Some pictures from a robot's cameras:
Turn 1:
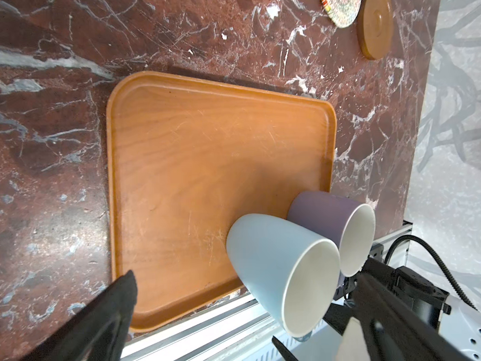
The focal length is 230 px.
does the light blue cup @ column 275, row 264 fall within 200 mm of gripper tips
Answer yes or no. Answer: yes
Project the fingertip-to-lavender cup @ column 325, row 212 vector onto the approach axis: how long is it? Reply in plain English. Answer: 164 mm ahead.
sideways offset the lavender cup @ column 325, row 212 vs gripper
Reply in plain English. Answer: Around 104 mm to the right.
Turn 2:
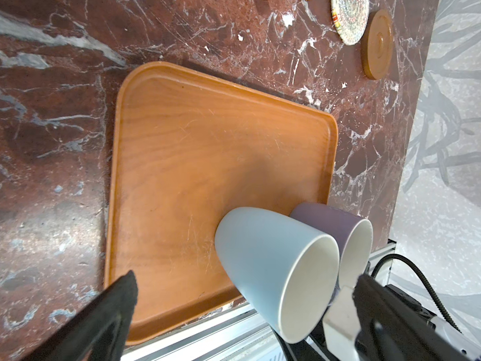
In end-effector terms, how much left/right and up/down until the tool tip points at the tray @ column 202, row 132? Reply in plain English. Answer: That's 38 mm to the left and 11 mm up.
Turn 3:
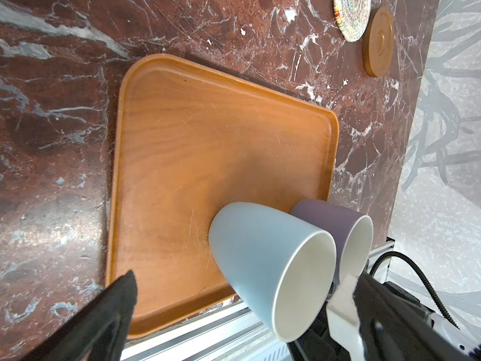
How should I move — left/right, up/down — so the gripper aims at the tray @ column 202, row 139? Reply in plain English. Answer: Jog 38 mm to the left and 6 mm up.
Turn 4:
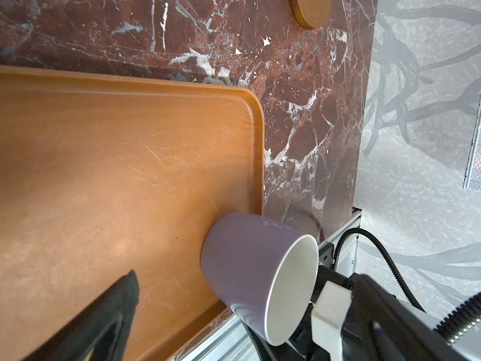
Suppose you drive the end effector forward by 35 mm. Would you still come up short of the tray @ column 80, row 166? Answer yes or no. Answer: yes
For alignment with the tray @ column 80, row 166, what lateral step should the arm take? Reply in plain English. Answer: 102 mm to the left, approximately.
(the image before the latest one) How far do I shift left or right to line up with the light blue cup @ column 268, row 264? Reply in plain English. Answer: Maybe 18 mm to the right.
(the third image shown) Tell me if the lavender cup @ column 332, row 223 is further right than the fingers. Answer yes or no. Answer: yes
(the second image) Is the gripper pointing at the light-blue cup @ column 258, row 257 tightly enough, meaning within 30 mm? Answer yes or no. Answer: no
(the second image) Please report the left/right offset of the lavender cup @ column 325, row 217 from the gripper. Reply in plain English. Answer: It's 106 mm to the right.
